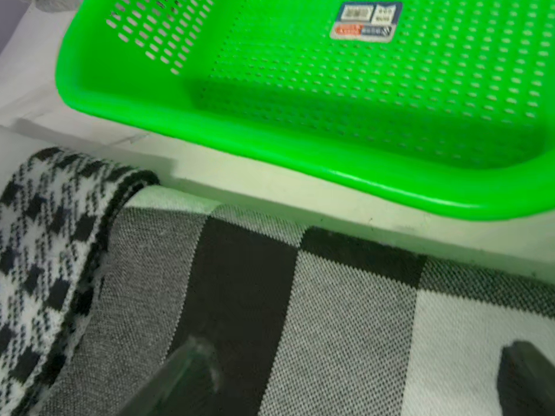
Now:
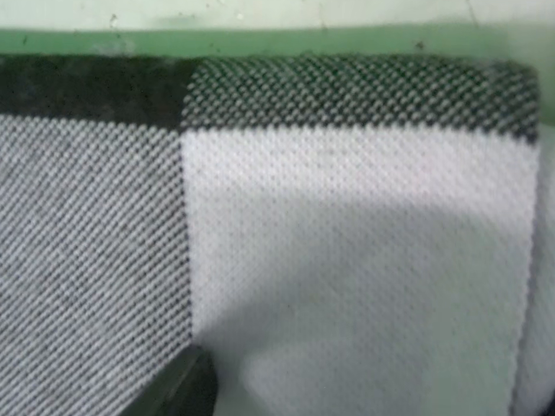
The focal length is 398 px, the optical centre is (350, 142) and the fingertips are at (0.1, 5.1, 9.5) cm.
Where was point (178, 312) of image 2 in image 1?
[398, 380]
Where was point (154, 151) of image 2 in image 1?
[403, 294]
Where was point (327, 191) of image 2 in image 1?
[485, 333]
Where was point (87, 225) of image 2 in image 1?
[357, 323]
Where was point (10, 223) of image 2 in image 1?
[317, 313]
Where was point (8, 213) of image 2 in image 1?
[318, 307]
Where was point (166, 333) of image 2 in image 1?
[391, 389]
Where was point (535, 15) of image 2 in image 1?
out of view
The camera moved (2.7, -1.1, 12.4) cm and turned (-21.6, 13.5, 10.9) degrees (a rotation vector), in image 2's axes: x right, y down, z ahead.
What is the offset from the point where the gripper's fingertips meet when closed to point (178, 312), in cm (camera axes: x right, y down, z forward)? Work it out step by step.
In image 1: (398, 380)
Lens distortion: small
With the camera's turn undone = (398, 380) rotated by (21.6, -13.5, -10.9) degrees = (328, 203)
Shift in x = 328 - 178 = 150 px
Pixels from centre = 328 - 350 = -22 px
Depth = (focal length * move right - pixels from centre * move ahead) / shift = (398 * 2.7 - (-22) * 12.4) / 150 = (1074.6 - (-272.8)) / 150 = 1347.4 / 150 = 9.0 cm
Right of the camera ~ -3.9 cm
Down from the camera ~ 3.6 cm
From the fingertips = (right, down, depth) - fingertips = (-3.9, 3.6, 9.0) - (0.1, 5.1, 9.5) = (-4.0, -1.5, -0.5) cm
Between the fingers? maybe
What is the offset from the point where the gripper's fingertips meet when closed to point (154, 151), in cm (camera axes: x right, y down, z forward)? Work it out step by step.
In image 1: (403, 294)
Lens distortion: small
With the camera's turn undone = (403, 294) rotated by (21.6, -13.5, -10.9) degrees = (320, 134)
Shift in x = 320 - 154 = 166 px
Pixels from centre = 320 - 350 = -30 px
Depth = (focal length * move right - pixels from centre * move ahead) / shift = (398 * 2.7 - (-30) * 12.4) / 166 = (1074.6 - (-372)) / 166 = 1446.6 / 166 = 8.7 cm
Right of the camera = (x - centre x) * depth / focal length = (154 - 350) * 8.7 / 398 = -4.3 cm
Down from the camera = (y - centre y) * depth / focal length = (151 - 142) * 8.7 / 398 = 0.2 cm
From the fingertips = (right, down, depth) - fingertips = (-4.3, 0.2, 8.7) - (0.1, 5.1, 9.5) = (-4.4, -4.9, -0.8) cm
Between the fingers? no
